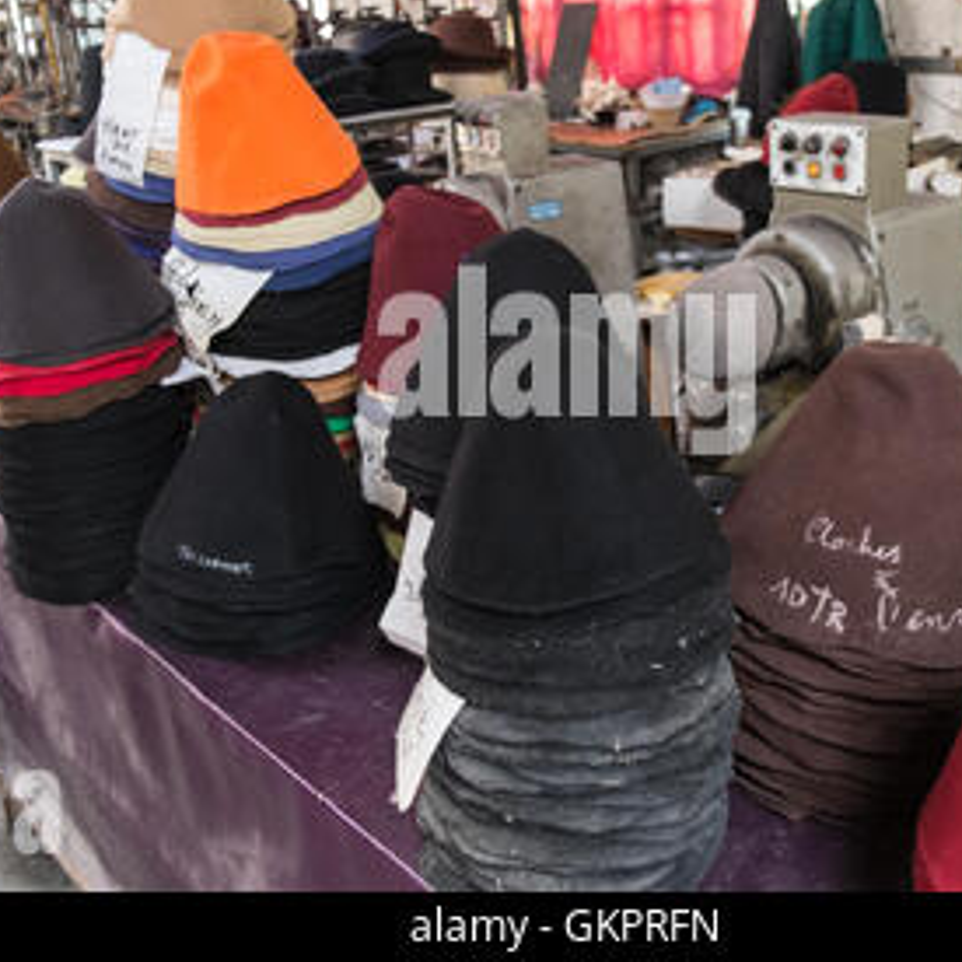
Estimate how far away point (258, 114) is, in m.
1.43
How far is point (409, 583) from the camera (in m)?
1.32
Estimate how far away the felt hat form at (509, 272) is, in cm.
114.2
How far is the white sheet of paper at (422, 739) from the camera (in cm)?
97.0
